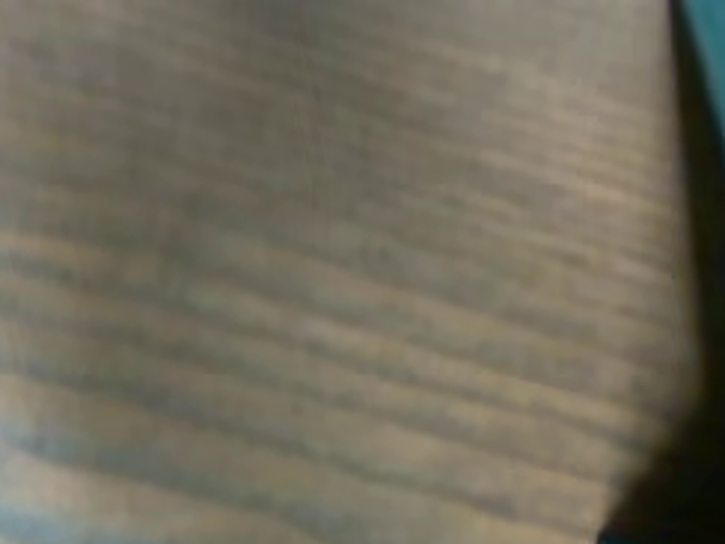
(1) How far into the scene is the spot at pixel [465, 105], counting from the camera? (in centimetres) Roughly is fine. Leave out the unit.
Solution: 25
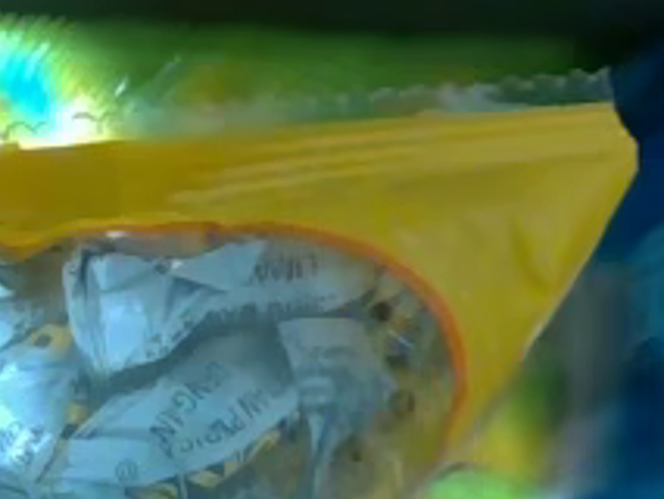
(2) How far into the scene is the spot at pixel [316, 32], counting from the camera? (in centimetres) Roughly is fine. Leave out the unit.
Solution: 17
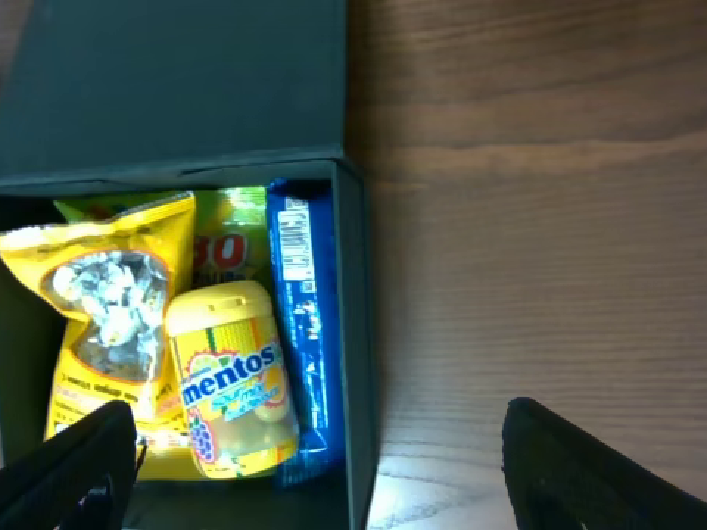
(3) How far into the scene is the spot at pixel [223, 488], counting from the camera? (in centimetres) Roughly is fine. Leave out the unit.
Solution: 26
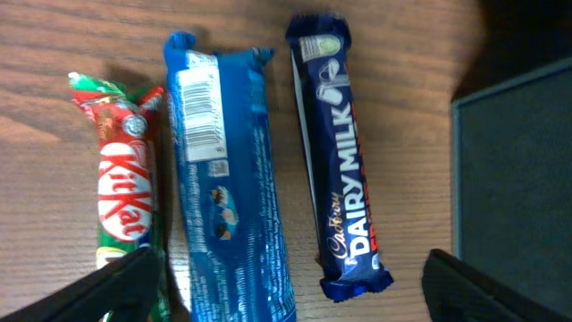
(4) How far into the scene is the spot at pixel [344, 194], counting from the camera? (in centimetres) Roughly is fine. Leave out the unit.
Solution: 14
